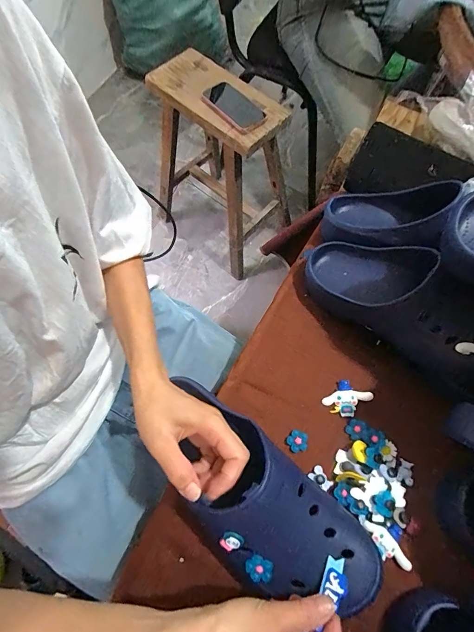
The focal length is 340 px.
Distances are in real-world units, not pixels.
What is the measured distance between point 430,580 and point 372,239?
0.38m

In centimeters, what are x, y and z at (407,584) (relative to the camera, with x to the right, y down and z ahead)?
(17.7, 27.8, 35.6)

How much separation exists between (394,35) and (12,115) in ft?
3.78

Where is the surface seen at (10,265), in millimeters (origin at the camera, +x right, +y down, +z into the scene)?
(-158, -35, 240)

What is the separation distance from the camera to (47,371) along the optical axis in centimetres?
36.6

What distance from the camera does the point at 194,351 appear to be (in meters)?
0.54

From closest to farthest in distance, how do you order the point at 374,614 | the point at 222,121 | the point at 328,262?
the point at 374,614 → the point at 328,262 → the point at 222,121

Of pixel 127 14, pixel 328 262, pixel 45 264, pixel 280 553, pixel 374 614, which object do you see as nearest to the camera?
pixel 45 264

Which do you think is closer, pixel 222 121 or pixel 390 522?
pixel 390 522

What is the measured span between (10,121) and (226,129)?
0.68 metres

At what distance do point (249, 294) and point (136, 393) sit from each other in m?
0.92

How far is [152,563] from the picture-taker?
0.36 meters

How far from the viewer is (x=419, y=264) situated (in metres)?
0.42

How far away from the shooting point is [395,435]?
427 mm

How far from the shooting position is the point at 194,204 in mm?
1382

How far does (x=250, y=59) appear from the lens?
1.13 m

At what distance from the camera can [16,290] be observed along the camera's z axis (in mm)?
262

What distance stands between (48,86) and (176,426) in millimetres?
278

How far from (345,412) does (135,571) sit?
0.29 meters

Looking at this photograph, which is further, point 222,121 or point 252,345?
point 222,121

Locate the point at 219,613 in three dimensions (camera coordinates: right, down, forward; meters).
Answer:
(-0.014, 0.235, 0.271)

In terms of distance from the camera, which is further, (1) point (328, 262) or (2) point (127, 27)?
(2) point (127, 27)

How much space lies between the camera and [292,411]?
42.3 cm
